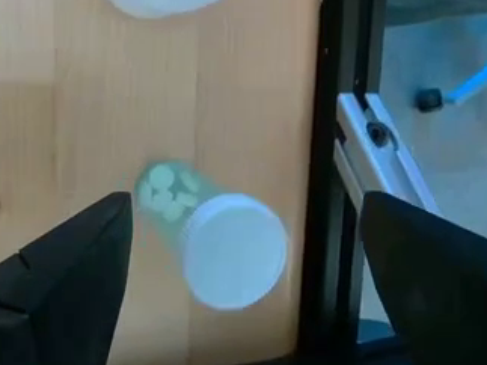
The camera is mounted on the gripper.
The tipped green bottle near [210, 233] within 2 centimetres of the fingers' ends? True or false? true
